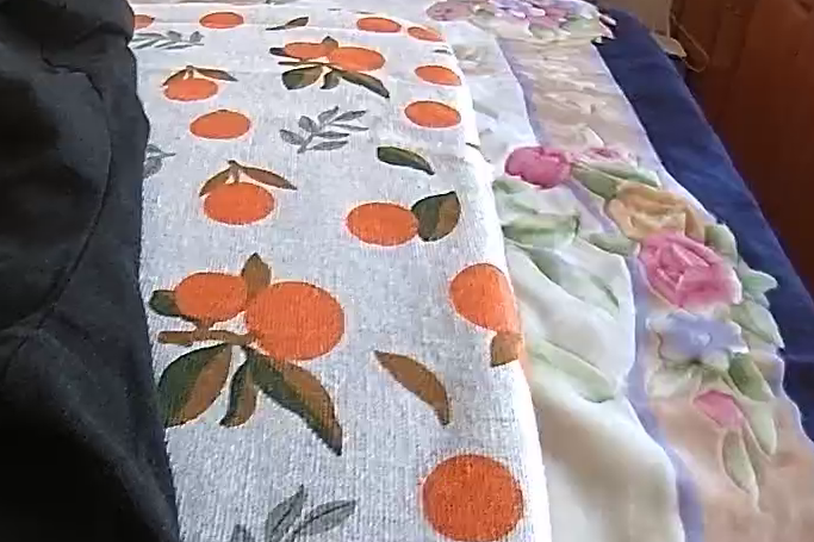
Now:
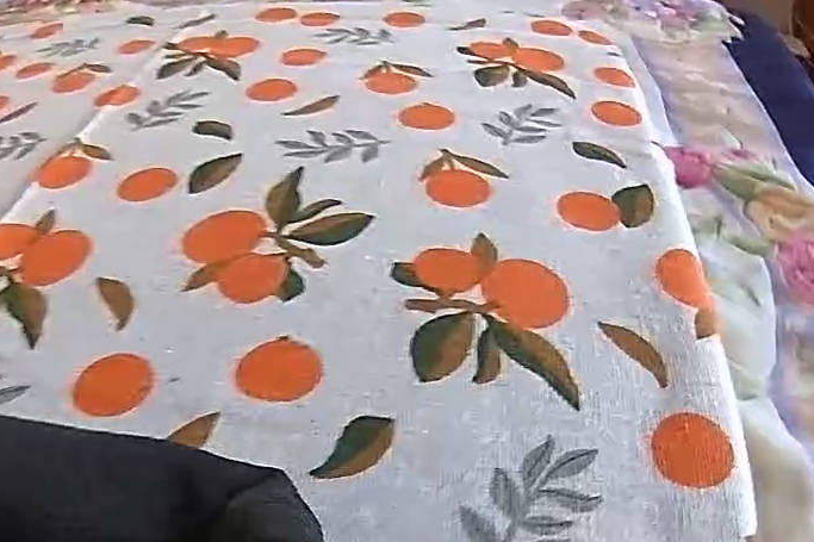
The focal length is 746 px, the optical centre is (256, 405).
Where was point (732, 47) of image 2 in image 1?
[602, 46]
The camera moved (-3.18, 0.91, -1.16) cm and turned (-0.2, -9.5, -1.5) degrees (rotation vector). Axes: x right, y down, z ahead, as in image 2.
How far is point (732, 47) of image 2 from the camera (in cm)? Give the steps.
In image 1: (602, 46)
Lens distortion: too large to triangulate
Estimated depth ≈ 88.7 cm
